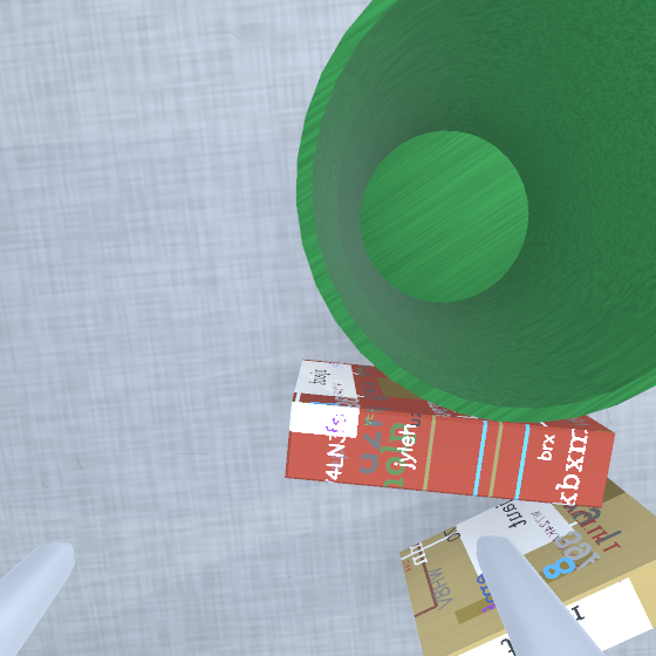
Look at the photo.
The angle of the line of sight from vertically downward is 8°.
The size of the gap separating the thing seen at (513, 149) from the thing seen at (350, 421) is 1.3 cm.
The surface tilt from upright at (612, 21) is 10°.
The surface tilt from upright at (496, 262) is 90°.
